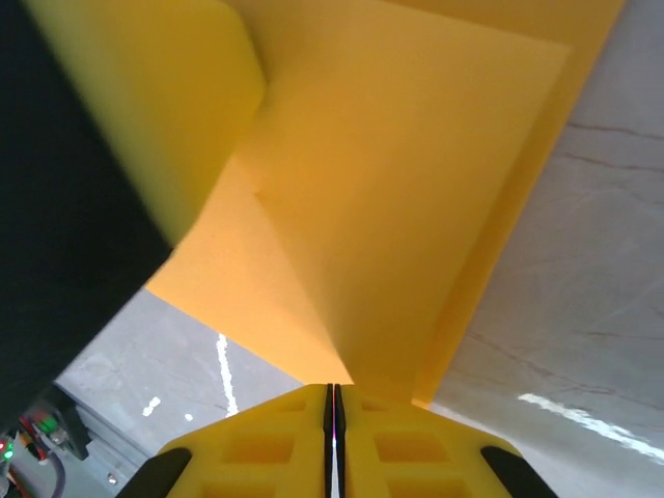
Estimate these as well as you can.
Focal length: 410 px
Input: If I'm looking through this camera, how far away is the spot at pixel 81,385?
(A) 105mm (B) 69mm (C) 161mm (D) 246mm
Output: D
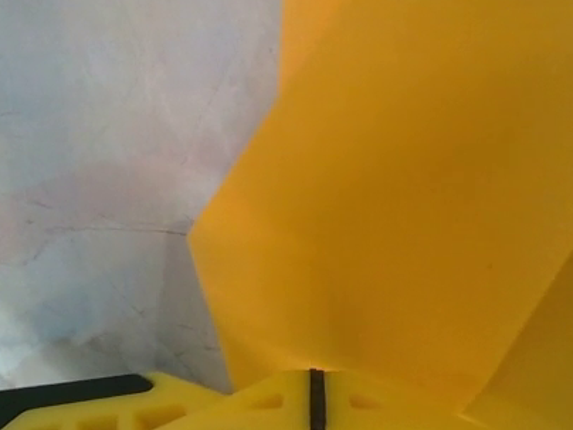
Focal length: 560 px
Input: If I'm looking through this camera, how far away is the spot at pixel 24,125?
(A) 279mm (B) 150mm
Output: B
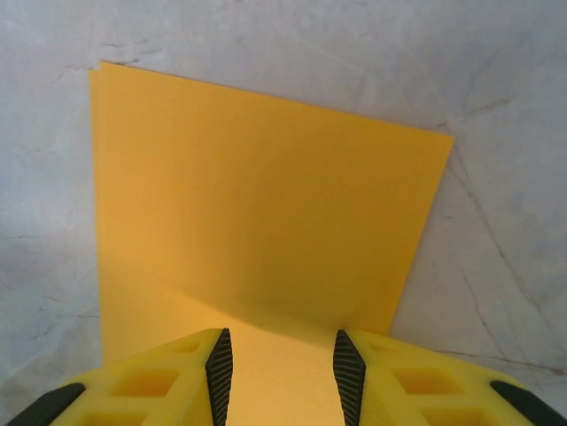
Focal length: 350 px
Input: If I'm looking through this camera, how far away is the spot at pixel 425,351?
(A) 284mm (B) 144mm (C) 74mm
Output: C
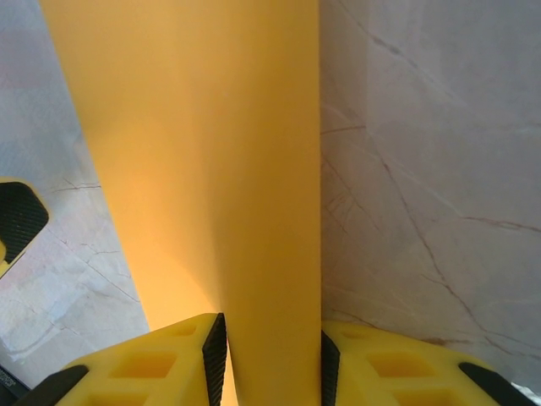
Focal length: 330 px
Input: If I'm looking through this camera, how far away is the spot at pixel 194,281?
(A) 202mm (B) 105mm
Output: B
